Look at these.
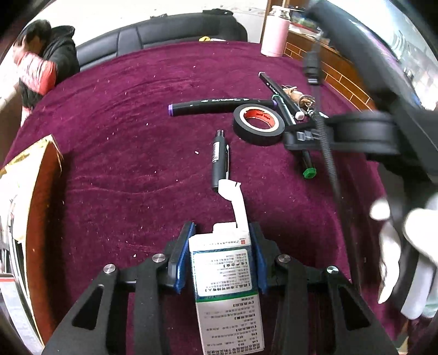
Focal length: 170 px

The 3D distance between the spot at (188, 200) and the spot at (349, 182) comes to 18.8 cm.
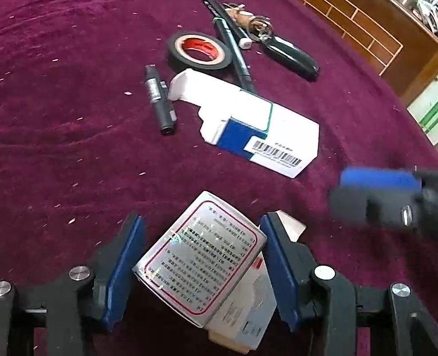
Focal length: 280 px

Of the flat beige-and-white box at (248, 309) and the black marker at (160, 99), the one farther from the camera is the black marker.
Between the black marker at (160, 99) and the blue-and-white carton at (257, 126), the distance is 7.5 cm.
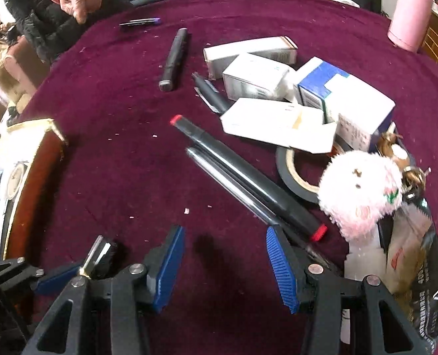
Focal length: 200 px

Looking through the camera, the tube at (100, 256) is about 11.8 cm away.
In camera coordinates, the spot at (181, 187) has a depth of 14.7 cm.
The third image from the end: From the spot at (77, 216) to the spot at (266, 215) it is 17.8 cm.
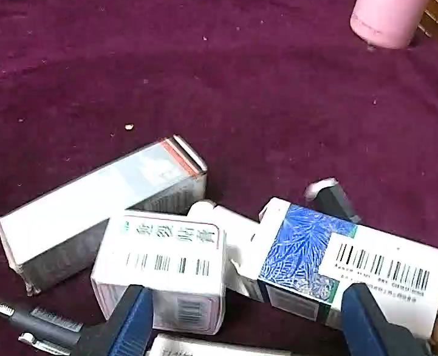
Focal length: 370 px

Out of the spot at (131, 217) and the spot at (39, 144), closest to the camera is the spot at (131, 217).
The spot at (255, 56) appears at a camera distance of 28.0 cm.
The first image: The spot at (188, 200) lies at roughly 13.8 cm from the camera.
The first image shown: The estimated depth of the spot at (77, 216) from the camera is 11.8 cm.
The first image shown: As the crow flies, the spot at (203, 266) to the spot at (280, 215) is 8.5 cm.
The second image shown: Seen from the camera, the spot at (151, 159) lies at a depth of 17.9 cm.
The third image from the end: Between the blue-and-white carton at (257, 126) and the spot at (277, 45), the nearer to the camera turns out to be the blue-and-white carton at (257, 126).
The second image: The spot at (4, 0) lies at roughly 20.9 cm from the camera.
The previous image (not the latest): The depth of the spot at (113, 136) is 18.2 cm.
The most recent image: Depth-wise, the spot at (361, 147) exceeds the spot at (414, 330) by 12.6 cm.
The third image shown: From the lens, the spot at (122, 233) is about 14.0 cm away.
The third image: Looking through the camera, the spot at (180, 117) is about 15.9 cm away.
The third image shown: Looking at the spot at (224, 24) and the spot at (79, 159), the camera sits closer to the spot at (79, 159).
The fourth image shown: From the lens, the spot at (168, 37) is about 28.2 cm away.
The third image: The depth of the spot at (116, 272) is 12.7 cm.
